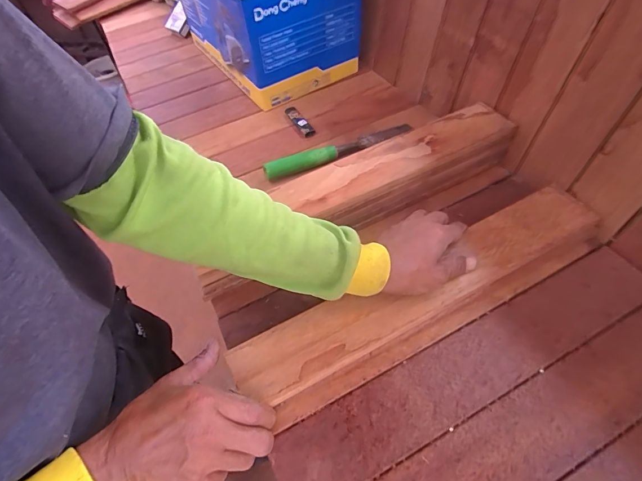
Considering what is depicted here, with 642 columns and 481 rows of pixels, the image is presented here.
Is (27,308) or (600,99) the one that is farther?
(600,99)

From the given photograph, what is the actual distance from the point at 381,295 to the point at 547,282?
181mm

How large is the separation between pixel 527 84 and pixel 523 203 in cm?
14.7

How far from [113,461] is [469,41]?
59.1cm

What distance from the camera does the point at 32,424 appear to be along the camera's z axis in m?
0.236

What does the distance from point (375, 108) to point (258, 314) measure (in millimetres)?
404

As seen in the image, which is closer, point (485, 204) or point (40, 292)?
point (40, 292)

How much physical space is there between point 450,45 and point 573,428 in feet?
1.562

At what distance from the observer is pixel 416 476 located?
0.299 m

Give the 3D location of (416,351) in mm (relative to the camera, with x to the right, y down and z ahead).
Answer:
(93, 109, 360)

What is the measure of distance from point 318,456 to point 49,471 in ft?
0.646

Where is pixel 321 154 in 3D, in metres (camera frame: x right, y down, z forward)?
(0.000, -0.122, 0.515)

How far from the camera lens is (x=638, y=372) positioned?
339mm

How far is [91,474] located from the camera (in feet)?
0.827

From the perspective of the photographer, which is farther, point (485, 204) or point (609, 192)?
point (485, 204)

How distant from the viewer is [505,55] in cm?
45.6

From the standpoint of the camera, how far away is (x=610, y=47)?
1.181 ft

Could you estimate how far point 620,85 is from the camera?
0.363m

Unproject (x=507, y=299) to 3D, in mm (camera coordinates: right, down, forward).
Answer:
(195, 62, 389)

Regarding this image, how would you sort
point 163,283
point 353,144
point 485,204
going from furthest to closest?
1. point 163,283
2. point 353,144
3. point 485,204

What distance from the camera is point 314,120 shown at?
0.602 m

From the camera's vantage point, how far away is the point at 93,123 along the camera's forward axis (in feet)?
0.719

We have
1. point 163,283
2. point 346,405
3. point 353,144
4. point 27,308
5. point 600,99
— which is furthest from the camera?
point 163,283
